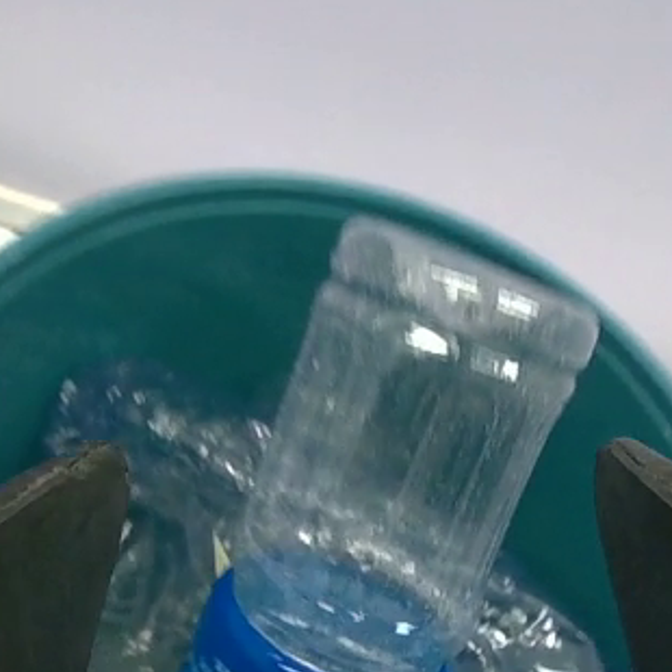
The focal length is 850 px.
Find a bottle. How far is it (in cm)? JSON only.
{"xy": [438, 363], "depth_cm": 17.9}
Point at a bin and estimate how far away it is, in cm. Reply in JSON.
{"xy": [198, 272], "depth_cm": 27.8}
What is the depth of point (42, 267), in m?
0.233
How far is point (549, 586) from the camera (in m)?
0.311
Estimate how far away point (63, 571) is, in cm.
12.3
